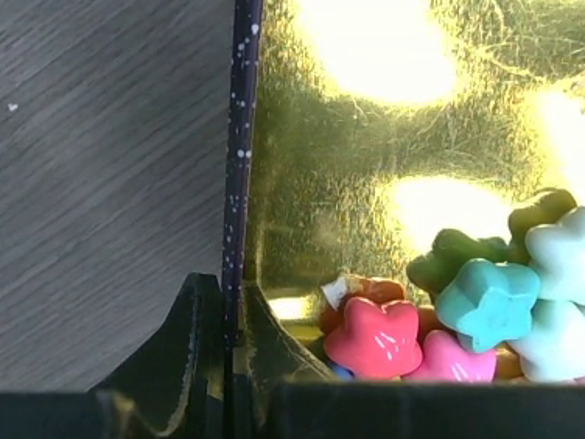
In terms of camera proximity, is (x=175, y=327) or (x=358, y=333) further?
(x=358, y=333)

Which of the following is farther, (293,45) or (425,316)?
(425,316)

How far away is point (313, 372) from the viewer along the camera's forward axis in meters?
0.09

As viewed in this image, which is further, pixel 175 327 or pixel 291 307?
pixel 291 307

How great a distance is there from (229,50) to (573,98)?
0.10m

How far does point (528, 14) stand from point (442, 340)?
0.257ft

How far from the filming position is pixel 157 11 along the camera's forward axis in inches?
7.26

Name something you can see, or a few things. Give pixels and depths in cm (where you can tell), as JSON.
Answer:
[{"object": "tilted gold-lined tray", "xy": [363, 181], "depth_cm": 14.9}, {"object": "tin", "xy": [240, 119]}]

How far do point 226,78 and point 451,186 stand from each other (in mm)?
77

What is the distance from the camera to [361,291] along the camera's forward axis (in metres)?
0.16

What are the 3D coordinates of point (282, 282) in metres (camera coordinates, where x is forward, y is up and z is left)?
(0.155, -0.016, 0.003)

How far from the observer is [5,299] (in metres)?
0.20

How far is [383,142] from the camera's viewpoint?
0.15 meters

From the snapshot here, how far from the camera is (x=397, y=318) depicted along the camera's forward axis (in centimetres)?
14.9

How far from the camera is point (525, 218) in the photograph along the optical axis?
0.515 feet

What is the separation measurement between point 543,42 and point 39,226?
0.16m

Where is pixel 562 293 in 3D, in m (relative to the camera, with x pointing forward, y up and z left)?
(0.150, -0.017, -0.063)

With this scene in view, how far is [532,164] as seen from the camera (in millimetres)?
152
